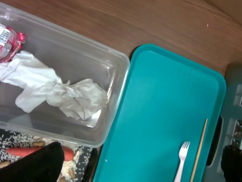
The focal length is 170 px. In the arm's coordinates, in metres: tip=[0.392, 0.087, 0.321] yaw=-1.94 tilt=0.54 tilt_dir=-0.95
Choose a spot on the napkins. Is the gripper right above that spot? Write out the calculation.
Napkins: pixel (55, 91)
Spot straight below the gripper: (101, 105)
Offset right in the image ≈ -0.092 m
Offset up in the image ≈ 0.029 m
Image right, in the arm's axes = (cos(yaw), sin(yaw)) = (cos(-1.94), sin(-1.94)) = (-0.361, -0.933)
Image up, in the arm's axes = (-sin(yaw), cos(yaw)) = (0.933, -0.361)
Move = offset right × image right + offset up × image up = -0.092 × (-0.361, -0.933) + 0.029 × (0.933, -0.361) = (0.060, 0.075) m
Target = tip + move = (0.392, 0.087) + (0.060, 0.075) = (0.452, 0.162) m
Length of the move = √(0.060² + 0.075²) = 0.096 m
Lined up (within 0.02 m)? 0.096 ≥ 0.02, so no
